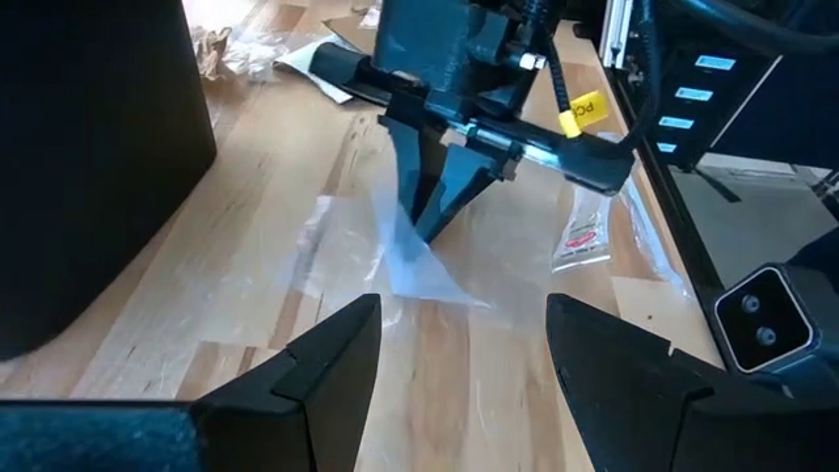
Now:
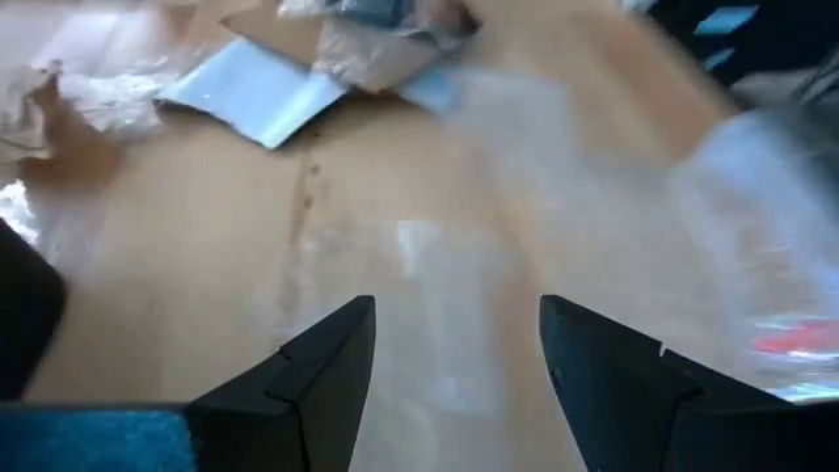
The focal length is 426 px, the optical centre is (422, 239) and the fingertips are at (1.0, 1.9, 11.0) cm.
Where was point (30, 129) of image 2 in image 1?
[202, 62]
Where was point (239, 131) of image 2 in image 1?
[322, 89]
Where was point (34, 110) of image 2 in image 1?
[209, 53]
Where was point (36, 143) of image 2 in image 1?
[208, 71]
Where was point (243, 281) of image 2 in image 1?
[309, 166]
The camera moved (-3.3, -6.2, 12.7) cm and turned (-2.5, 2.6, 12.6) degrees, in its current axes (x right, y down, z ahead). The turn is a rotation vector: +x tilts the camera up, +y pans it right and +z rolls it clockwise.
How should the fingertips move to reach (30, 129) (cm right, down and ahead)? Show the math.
In image 1: (202, 62)
Lens distortion: small
With the camera's turn undone = (202, 62) rotated by (2.5, -2.6, -12.6) degrees = (136, 92)
Shift in x = 136 - 30 = 106 px
Pixels from centre = 136 - 422 = -286 px
Depth = (focal length × move right - pixels from centre × move ahead) / shift = (426 × (-3.3) - (-286) × 12.7) / 106 = (-1405.8 - (-3632.2)) / 106 = 2226.4 / 106 = 21.0 cm
Right of the camera ≈ -19.6 cm
Down from the camera ≈ -5.5 cm
Offset = (right, down, depth) - fingertips = (-19.6, -5.5, 21.0) - (1.0, 1.9, 11.0) = (-20.6, -7.4, 10.0) cm
Between the fingers? no
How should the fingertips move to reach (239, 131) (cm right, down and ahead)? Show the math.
In image 1: (322, 89)
Lens distortion: small
With the camera's turn undone = (322, 89) rotated by (2.5, -2.6, -12.6) degrees = (266, 94)
Shift in y = 94 - 131 = -37 px
Pixels from centre = 94 - 239 = -145 px
Depth = (focal length × move down - pixels from centre × move ahead) / shift = (426 × (-6.2) - (-145) × 12.7) / (-37) = (-2641.2 - (-1841.5)) / (-37) = -799.7 / (-37) = 21.6 cm
Right of the camera = (x - centre x) × depth / focal length = (239 - 422) × 21.6 / 426 = -9.3 cm
Down from the camera = (y - centre y) × depth / focal length = (131 - 239) × 21.6 / 426 = -5.5 cm
Offset = (right, down, depth) - fingertips = (-9.3, -5.5, 21.6) - (1.0, 1.9, 11.0) = (-10.3, -7.4, 10.6) cm
Between the fingers? no
